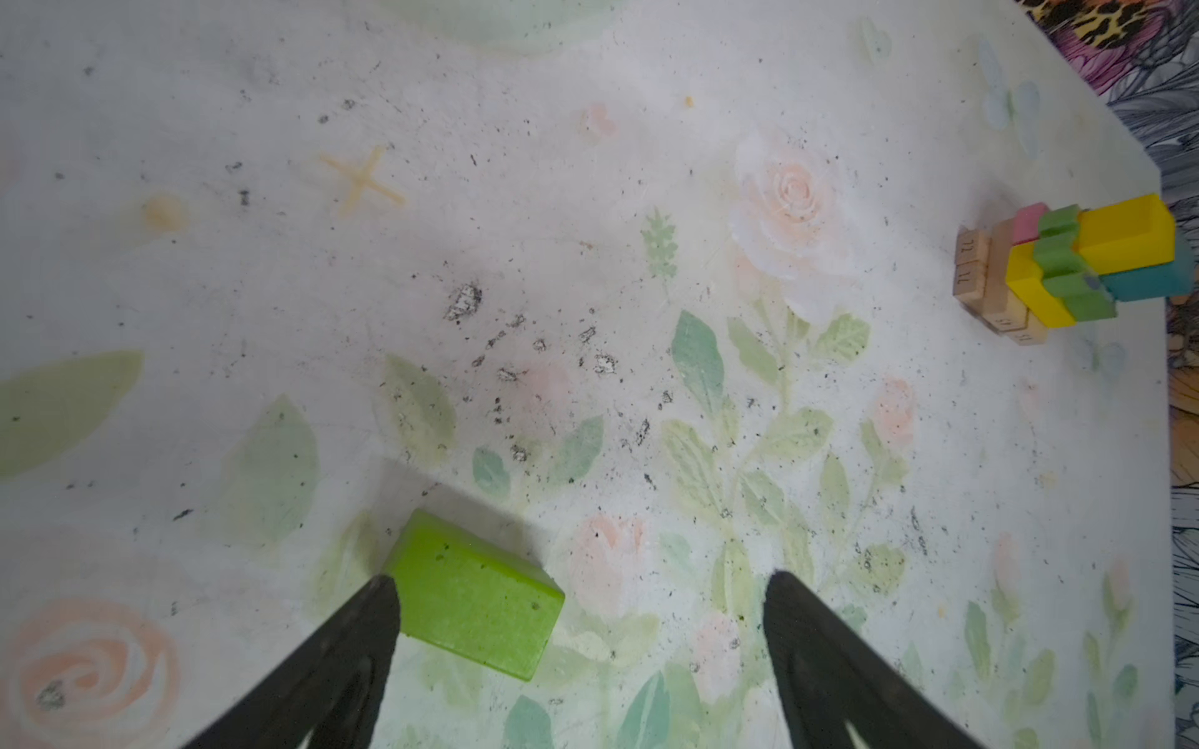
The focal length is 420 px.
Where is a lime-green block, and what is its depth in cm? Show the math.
Location: (473, 597)
Edges: (387, 560), (550, 635)
Apparent size = sqrt((550 - 387)**2 + (635 - 560)**2) = 179 px
Physical size ~ 6.3 cm
Depth = focal length * physical size / apparent size = 420 * 6.3 / 179 = 14.8 cm
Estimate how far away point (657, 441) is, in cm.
21.0
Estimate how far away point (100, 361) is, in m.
0.14
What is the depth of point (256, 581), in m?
0.14
